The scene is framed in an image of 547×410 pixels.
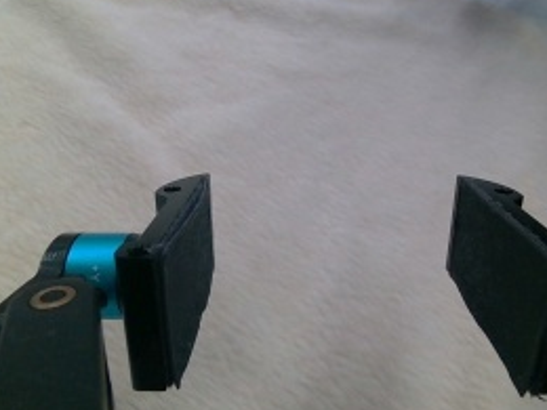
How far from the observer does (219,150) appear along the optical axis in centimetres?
20.8

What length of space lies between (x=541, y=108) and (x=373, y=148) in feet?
0.367

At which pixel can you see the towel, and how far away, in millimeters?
(285, 114), 226 millimeters

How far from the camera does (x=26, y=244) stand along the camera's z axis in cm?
17.0

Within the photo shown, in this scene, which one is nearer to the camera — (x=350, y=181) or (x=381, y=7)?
(x=350, y=181)

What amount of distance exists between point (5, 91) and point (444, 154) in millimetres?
212

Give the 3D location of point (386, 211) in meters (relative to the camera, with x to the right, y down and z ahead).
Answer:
(0.049, 0.003, 0.196)

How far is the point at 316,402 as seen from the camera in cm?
14.8

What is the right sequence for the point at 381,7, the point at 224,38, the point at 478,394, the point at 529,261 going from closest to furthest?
the point at 529,261 < the point at 478,394 < the point at 224,38 < the point at 381,7

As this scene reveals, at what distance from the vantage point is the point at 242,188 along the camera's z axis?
19.6cm

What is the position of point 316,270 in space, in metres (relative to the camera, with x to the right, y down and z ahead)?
(0.017, 0.025, 0.176)

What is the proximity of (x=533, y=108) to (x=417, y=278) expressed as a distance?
14.2 cm

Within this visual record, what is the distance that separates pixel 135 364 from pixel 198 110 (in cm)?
16.6

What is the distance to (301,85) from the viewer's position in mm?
240

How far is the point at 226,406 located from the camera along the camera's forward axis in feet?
0.475

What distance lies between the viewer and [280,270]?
17.5 centimetres

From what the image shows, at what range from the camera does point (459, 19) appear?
0.982 feet

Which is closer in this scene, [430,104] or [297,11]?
[430,104]
